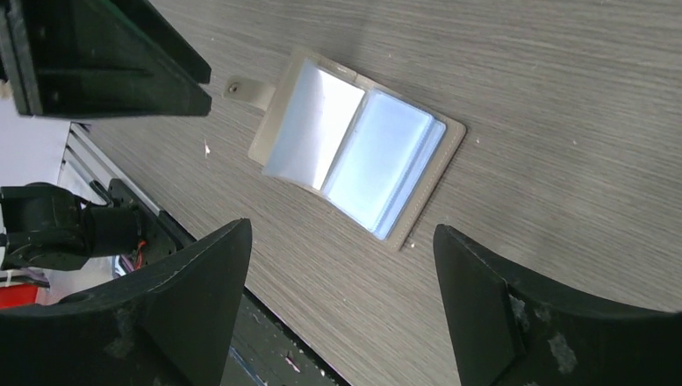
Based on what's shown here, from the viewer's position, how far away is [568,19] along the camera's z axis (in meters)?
0.22

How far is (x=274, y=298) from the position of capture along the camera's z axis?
36.0 cm

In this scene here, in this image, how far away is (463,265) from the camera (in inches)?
4.38

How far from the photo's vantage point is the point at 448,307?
0.13 metres

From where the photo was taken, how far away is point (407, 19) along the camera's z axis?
0.934ft

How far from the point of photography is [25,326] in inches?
1.86

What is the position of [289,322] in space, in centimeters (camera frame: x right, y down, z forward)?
(-4.7, 11.8, 34.8)

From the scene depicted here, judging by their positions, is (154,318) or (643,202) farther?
(643,202)

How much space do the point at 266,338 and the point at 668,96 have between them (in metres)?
0.35

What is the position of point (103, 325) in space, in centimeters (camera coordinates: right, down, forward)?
(-3.9, 2.2, 6.2)

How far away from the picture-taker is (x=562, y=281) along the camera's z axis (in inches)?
8.65

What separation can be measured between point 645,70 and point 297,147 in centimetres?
22.5

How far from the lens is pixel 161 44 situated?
0.23 meters

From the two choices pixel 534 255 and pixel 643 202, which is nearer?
pixel 643 202

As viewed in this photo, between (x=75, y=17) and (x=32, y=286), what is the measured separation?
746 mm

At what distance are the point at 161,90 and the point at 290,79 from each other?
0.404 ft

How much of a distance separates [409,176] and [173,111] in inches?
6.06

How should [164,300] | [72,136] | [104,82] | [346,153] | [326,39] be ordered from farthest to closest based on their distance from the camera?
1. [72,136]
2. [326,39]
3. [346,153]
4. [104,82]
5. [164,300]

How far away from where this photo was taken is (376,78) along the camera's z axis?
0.984 ft

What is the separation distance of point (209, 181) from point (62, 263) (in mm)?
181

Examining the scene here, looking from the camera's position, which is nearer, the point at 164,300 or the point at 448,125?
the point at 164,300

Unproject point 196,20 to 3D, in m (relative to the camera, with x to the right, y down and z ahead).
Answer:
(-0.174, -0.207, 0.453)

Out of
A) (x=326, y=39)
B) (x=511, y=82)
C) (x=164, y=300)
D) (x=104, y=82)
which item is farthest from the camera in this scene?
(x=326, y=39)
